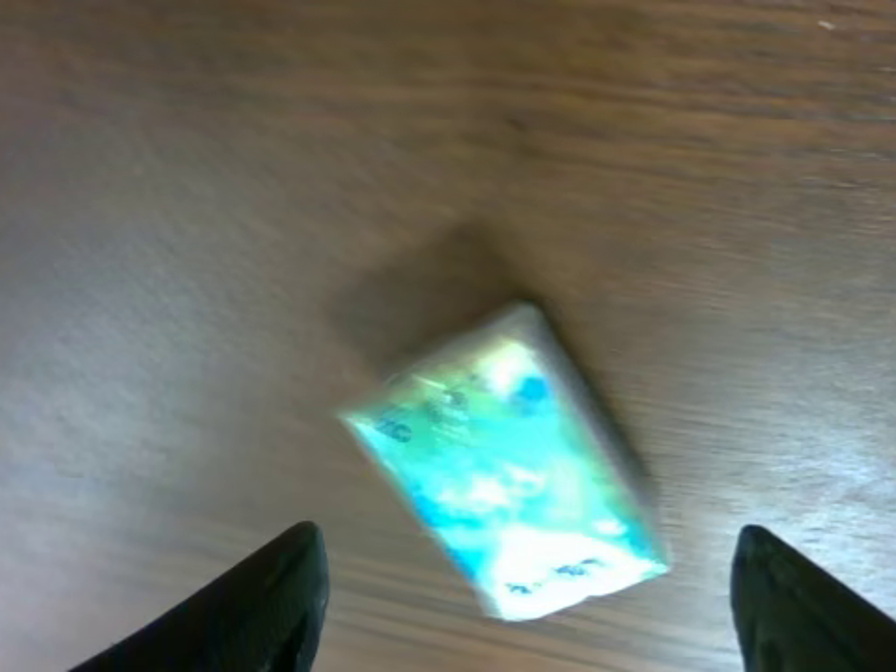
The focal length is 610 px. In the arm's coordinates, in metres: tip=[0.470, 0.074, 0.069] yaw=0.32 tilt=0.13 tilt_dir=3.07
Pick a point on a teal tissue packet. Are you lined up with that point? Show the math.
Teal tissue packet: pixel (488, 437)
Going straight down, the gripper lands at: (555, 398)
Offset right in the image ≈ -0.016 m
Offset up in the image ≈ -0.010 m
Image right, in the arm's axes = (cos(yaw), sin(yaw)) = (cos(0.32), sin(0.32)) = (0.949, 0.315)
Image up, in the arm's axes = (-sin(yaw), cos(yaw)) = (-0.315, 0.949)
Move = offset right · image right + offset up · image up = -0.016 · (0.949, 0.315) + (-0.010) · (-0.315, 0.949) = (-0.012, -0.015) m
New position = tip + move = (0.470, 0.074) + (-0.012, -0.015) = (0.458, 0.059) m
Length of the move = √((-0.012)² + (-0.015)²) = 0.019 m
Lined up (within 0.02 m)? 0.019 < 0.02, so yes
